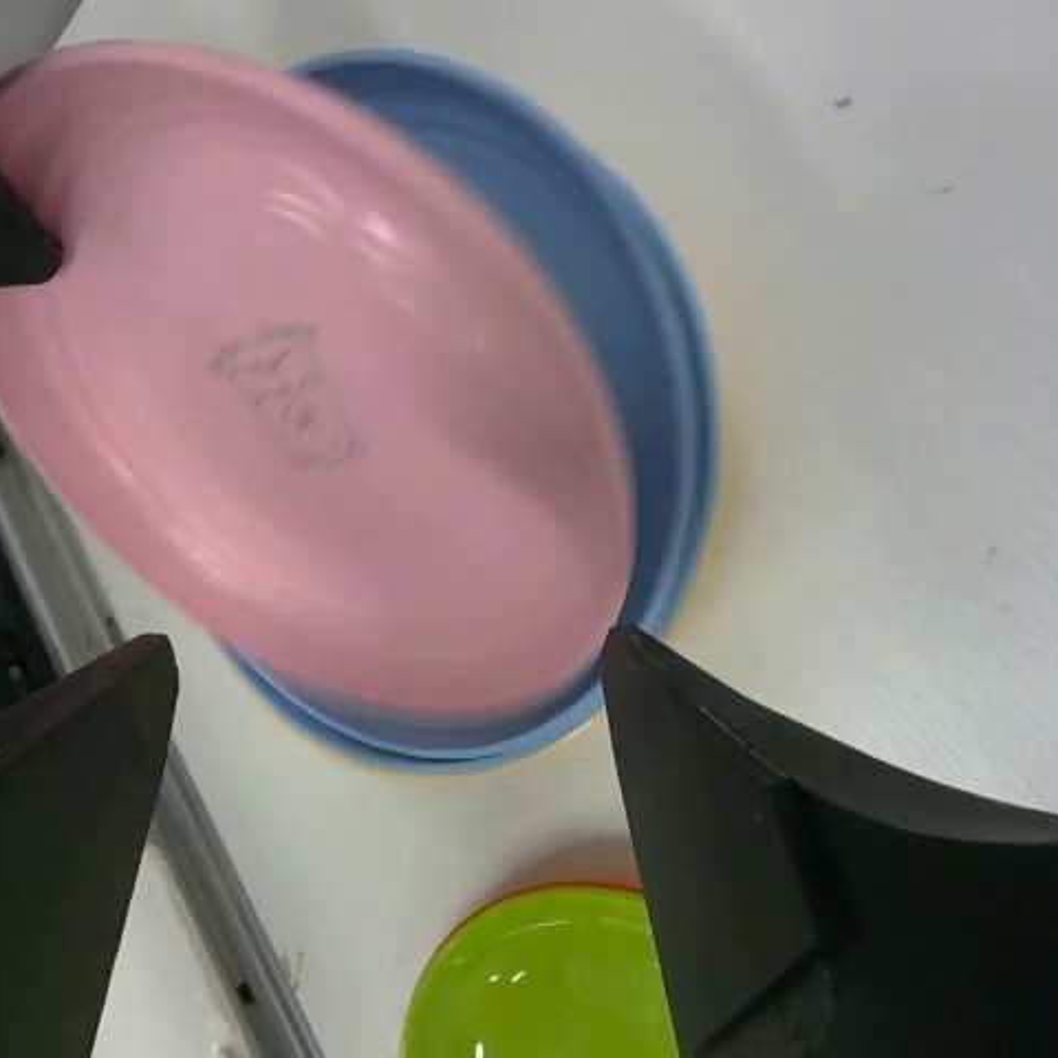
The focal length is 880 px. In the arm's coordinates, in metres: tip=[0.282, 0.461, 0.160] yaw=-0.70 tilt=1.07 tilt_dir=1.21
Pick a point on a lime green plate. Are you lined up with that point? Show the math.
Lime green plate: pixel (549, 975)
Spot straight below the gripper: (568, 638)
Offset right in the image ≈ -0.025 m
Offset up in the image ≈ -0.099 m
Image right, in the arm's axes = (cos(yaw), sin(yaw)) = (cos(-0.70), sin(-0.70)) = (0.765, -0.644)
Image up, in the arm's axes = (-sin(yaw), cos(yaw)) = (0.644, 0.765)
Move = offset right × image right + offset up × image up = -0.025 × (0.765, -0.644) + (-0.099) × (0.644, 0.765) = (-0.083, -0.060) m
Goal = tip + move = (0.282, 0.461) + (-0.083, -0.060) = (0.199, 0.401) m
Distance to move = √((-0.083)² + (-0.060)²) = 0.102 m
Lined up (within 0.02 m)? 0.102 ≥ 0.02, so no
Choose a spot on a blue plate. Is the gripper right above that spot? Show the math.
Blue plate: pixel (510, 148)
Spot straight below the gripper: (568, 638)
Offset right in the image ≈ -0.013 m
Offset up in the image ≈ 0.135 m
Image right, in the arm's axes = (cos(yaw), sin(yaw)) = (cos(-0.70), sin(-0.70)) = (0.765, -0.644)
Image up, in the arm's axes = (-sin(yaw), cos(yaw)) = (0.644, 0.765)
Move = offset right × image right + offset up × image up = -0.013 × (0.765, -0.644) + 0.135 × (0.644, 0.765) = (0.077, 0.112) m
Goal = tip + move = (0.282, 0.461) + (0.077, 0.112) = (0.359, 0.573) m
Distance to move = √(0.077² + 0.112²) = 0.136 m
Lined up (within 0.02 m)? 0.136 ≥ 0.02, so no
